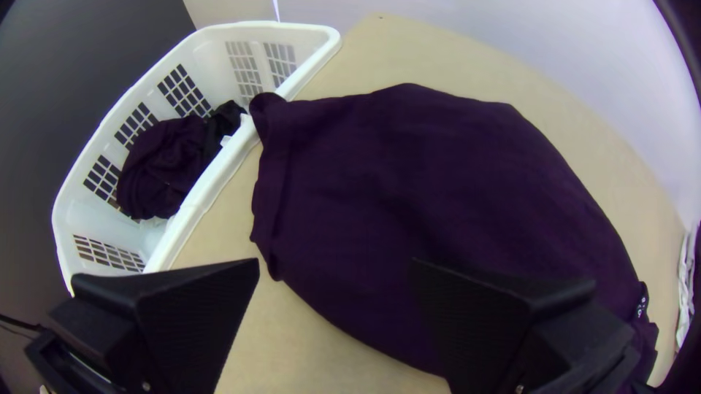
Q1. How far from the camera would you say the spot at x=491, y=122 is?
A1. Approx. 17.5 centimetres

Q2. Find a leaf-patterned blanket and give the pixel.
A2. Not in view

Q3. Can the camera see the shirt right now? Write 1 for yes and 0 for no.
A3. 1

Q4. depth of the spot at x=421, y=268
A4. Approx. 9.5 centimetres

